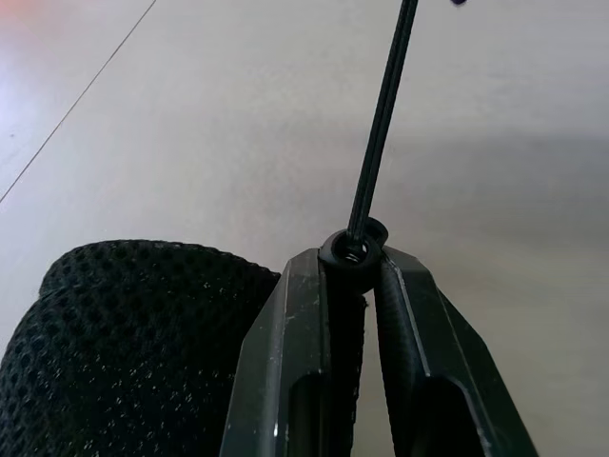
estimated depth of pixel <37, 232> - 6 inches
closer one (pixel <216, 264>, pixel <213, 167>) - pixel <216, 264>
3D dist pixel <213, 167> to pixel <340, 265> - 4 inches
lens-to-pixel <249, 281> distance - 4 inches
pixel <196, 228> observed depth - 6 inches
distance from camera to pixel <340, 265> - 3 inches
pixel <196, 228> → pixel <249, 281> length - 3 inches
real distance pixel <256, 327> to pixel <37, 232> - 6 inches
